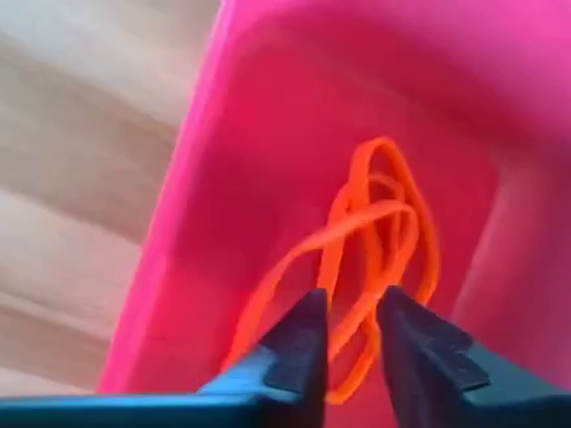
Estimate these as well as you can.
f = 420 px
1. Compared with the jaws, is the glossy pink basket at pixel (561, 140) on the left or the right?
Right.
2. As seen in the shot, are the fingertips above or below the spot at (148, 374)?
Above.
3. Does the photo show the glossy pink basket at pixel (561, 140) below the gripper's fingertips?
No.
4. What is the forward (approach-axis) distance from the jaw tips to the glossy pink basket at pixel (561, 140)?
About 0.033 m.
